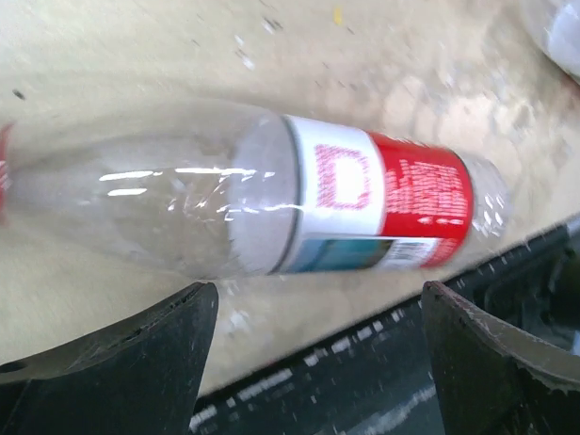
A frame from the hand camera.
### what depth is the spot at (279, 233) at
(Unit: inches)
5.4 in.

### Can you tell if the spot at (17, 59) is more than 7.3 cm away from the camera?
Yes.

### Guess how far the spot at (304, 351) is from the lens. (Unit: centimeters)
21.7 cm.

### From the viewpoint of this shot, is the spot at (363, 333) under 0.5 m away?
Yes.

